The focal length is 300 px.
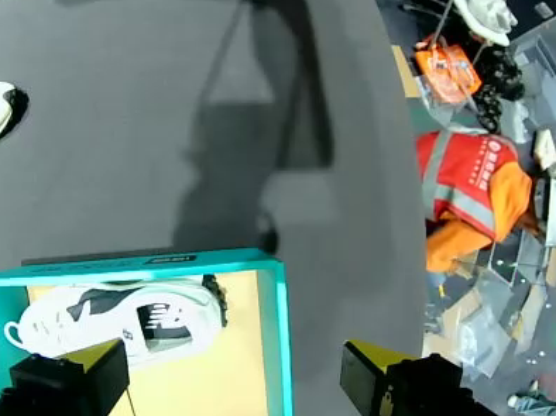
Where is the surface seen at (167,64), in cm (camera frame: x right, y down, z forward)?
(-15.8, -22.0, 38.9)

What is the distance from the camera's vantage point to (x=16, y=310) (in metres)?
0.285

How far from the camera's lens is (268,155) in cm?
41.1

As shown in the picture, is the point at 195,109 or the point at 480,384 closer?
the point at 195,109

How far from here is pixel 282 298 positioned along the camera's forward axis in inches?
10.40

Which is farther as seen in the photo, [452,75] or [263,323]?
[452,75]

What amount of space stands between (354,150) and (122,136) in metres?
0.339

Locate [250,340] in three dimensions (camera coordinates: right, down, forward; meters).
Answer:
(-0.036, 0.184, 0.387)

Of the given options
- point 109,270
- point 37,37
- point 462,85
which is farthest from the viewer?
point 462,85

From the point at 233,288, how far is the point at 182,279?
8.9 cm

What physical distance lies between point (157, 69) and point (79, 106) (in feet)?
0.429

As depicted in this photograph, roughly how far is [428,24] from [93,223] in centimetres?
209.2

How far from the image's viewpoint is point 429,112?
4.515 ft

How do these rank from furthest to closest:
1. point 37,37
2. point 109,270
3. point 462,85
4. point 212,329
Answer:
point 462,85, point 37,37, point 212,329, point 109,270

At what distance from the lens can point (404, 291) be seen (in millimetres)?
446

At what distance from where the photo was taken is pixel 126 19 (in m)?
0.379

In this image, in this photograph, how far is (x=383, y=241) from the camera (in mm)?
440

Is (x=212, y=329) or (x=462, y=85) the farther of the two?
(x=462, y=85)

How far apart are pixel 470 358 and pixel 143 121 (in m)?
1.968

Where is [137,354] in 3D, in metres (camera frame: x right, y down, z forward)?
(-0.149, 0.157, 0.267)

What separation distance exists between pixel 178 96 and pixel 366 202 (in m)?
0.313

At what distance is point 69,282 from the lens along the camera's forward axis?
225mm

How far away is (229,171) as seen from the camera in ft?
1.309
